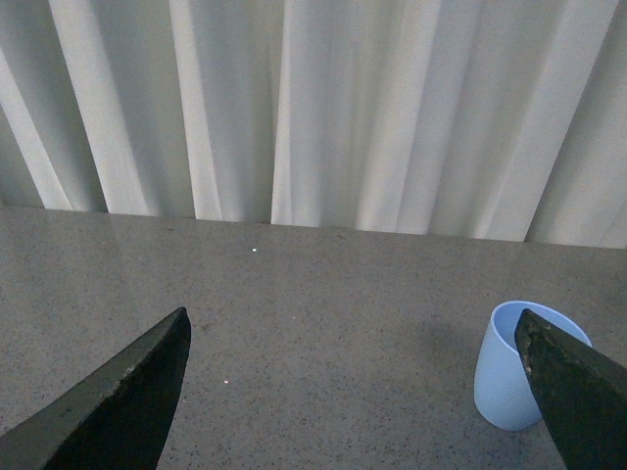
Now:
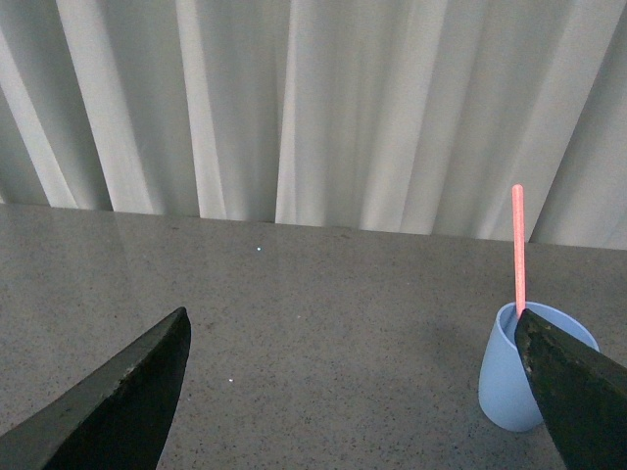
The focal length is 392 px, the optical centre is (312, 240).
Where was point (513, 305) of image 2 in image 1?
[508, 304]
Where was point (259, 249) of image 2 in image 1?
[254, 250]
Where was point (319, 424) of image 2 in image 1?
[315, 425]
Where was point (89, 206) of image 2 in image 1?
[84, 208]
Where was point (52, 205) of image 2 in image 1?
[46, 207]
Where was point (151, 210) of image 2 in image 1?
[146, 211]
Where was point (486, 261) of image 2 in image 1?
[481, 261]
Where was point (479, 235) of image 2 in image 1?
[474, 235]
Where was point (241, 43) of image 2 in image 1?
[235, 44]
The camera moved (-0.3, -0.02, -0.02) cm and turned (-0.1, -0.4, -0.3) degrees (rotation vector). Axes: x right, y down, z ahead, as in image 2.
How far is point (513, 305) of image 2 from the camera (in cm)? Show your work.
In image 1: (508, 304)
Lens distortion: small
With the camera's turn undone = (508, 304) rotated by (0.1, 0.4, 0.3) degrees = (511, 305)
Parallax in x = 511 - 513 = -2 px, too small to triangulate
Depth by eye ≈ 35.1 cm
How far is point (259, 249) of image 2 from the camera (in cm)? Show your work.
In image 1: (254, 250)
Lens distortion: small
With the camera's turn undone = (254, 250) rotated by (0.1, 0.4, 0.3) degrees = (257, 249)
Parallax in x = 257 - 259 = -2 px, too small to triangulate
Depth by eye ≈ 61.2 cm
